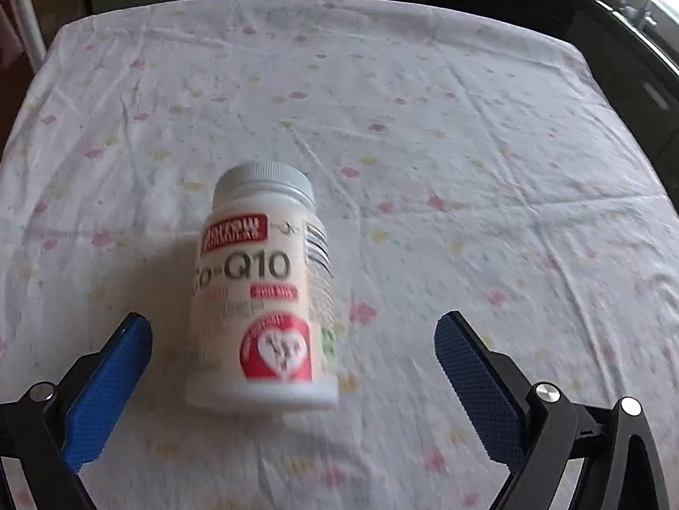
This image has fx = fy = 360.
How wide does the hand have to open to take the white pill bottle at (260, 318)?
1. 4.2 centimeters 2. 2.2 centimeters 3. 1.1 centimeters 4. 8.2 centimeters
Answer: 1. 4.2 centimeters
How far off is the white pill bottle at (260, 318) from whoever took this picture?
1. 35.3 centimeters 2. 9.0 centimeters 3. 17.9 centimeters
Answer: 2. 9.0 centimeters
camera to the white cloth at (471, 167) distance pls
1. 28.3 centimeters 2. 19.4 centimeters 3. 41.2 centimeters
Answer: 2. 19.4 centimeters
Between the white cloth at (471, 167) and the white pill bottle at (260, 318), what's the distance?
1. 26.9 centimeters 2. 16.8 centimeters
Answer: 2. 16.8 centimeters
